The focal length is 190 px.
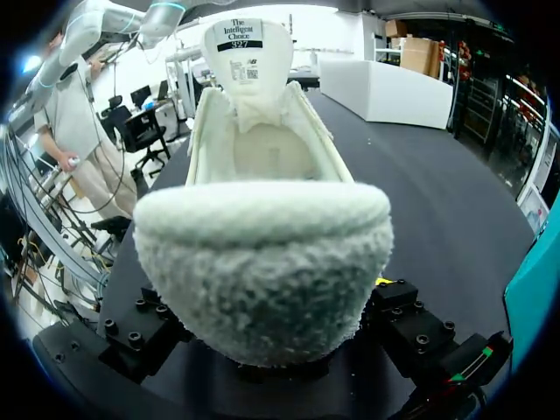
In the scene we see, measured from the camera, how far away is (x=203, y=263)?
0.040 metres

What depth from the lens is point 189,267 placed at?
0.130ft

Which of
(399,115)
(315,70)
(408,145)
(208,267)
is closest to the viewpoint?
(208,267)

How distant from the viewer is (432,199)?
0.544ft

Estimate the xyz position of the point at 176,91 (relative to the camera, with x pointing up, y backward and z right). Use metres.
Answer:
(1.284, -1.546, -1.170)

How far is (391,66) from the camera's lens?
0.251 m

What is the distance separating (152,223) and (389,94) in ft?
1.476

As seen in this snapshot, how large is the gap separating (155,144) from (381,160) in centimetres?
273.7

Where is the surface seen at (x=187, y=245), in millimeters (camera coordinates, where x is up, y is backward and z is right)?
(-10, -40, -22)

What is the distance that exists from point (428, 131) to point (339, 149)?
31.7 cm

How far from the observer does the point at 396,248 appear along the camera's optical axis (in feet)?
0.428

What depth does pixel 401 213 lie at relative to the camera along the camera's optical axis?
158mm

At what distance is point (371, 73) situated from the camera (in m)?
0.269

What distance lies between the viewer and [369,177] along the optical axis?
0.202m

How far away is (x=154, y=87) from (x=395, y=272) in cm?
545.1

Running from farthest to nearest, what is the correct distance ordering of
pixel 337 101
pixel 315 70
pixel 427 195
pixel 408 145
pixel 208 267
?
1. pixel 315 70
2. pixel 337 101
3. pixel 408 145
4. pixel 427 195
5. pixel 208 267

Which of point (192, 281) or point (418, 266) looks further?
point (418, 266)

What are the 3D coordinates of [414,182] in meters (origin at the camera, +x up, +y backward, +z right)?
(0.030, -0.190, 0.171)

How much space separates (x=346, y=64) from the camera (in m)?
0.345

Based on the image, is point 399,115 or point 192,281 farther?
point 399,115

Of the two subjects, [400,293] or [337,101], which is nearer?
[400,293]

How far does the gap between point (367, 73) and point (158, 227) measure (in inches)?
16.80

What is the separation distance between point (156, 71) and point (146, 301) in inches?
211.80
